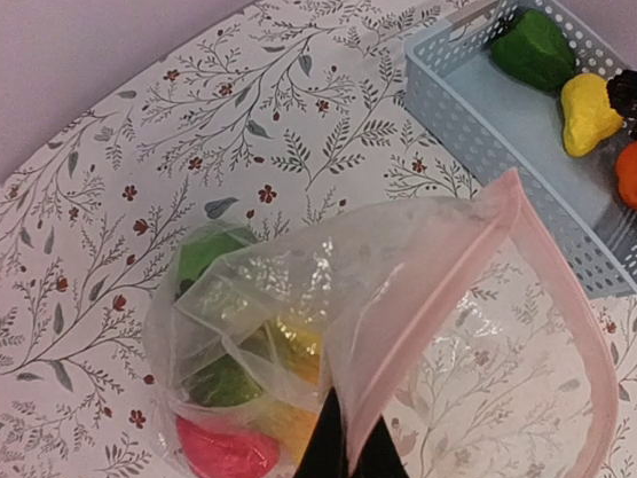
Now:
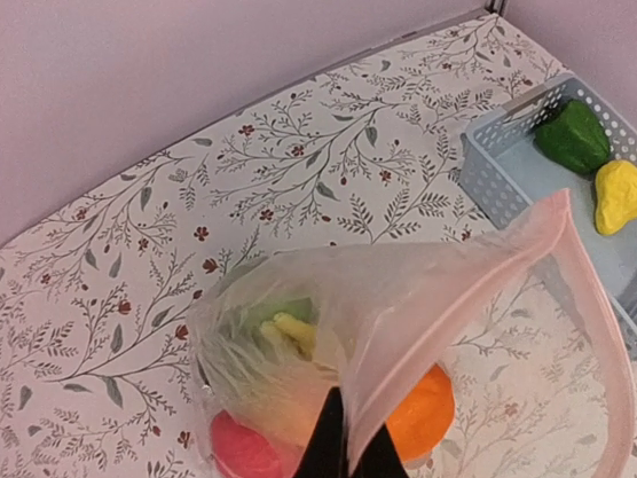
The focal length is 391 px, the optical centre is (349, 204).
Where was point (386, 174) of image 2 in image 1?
[323, 104]
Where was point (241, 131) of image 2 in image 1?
[165, 77]
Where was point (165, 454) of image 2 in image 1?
[120, 436]
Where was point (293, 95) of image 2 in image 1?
[220, 32]
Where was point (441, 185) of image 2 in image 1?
[386, 110]
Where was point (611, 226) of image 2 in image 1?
[581, 146]
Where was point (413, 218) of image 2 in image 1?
[355, 150]
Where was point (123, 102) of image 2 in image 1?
[37, 66]
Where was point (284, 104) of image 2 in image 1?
[210, 43]
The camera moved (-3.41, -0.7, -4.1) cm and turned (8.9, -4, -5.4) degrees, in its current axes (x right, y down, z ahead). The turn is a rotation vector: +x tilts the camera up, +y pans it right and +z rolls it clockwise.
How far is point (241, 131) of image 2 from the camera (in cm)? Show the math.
Same point in image 1: (165, 77)
Lens distortion: too large to triangulate
Estimated depth ≈ 46.9 cm
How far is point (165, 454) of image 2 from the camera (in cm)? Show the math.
Same point in image 1: (120, 436)
Lens distortion: too large to triangulate
Estimated depth ≈ 28.3 cm
